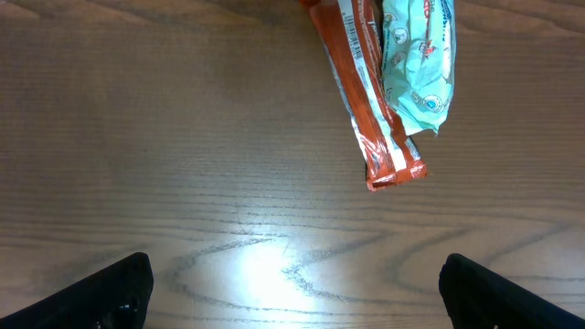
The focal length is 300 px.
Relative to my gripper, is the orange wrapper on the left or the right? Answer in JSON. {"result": "right"}
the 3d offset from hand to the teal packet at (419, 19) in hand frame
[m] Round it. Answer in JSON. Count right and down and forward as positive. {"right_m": 0.09, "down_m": -0.07, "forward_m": 0.16}
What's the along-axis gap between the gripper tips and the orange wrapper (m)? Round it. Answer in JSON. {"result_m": 0.17}
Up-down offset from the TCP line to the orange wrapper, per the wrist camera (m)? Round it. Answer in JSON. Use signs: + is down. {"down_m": -0.07}
